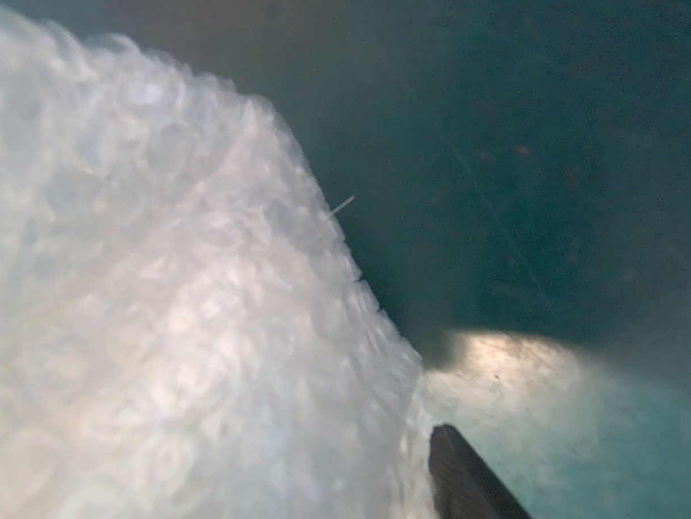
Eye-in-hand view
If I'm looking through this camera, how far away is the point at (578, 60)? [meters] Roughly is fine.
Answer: Approximately 0.08m
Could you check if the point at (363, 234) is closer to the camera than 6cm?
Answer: No
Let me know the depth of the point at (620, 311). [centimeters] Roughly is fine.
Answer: Approximately 10cm
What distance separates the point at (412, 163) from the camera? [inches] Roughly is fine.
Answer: Approximately 4in
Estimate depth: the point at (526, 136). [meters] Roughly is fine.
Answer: Approximately 0.09m
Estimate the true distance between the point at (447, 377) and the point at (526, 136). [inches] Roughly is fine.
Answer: Approximately 3in
